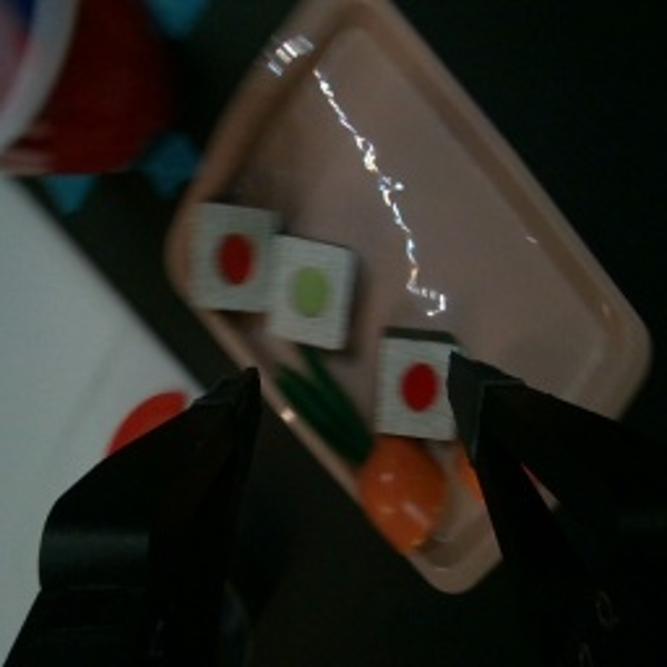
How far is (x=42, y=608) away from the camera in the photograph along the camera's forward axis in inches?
2.73

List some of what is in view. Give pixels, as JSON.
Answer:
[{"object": "pinkish plate", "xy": [561, 261]}]

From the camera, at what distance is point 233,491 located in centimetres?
11.8

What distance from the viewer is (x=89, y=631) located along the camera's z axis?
66 mm

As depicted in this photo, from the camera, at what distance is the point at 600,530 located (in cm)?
7.4
